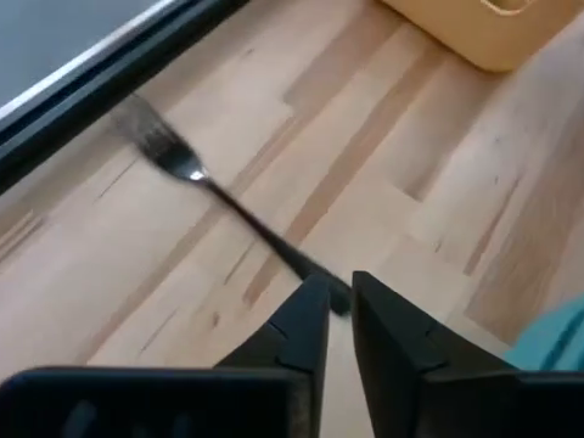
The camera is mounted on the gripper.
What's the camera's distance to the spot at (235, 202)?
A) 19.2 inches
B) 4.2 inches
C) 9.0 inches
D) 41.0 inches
C)
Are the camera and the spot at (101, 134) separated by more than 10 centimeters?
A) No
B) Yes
B)
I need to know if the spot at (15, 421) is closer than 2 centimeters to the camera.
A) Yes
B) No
B)
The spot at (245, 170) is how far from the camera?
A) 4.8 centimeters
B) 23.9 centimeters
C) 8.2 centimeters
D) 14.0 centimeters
B)
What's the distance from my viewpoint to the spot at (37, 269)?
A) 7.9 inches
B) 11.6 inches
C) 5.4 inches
A)
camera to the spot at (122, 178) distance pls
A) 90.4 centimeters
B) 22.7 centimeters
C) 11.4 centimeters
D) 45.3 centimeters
B)
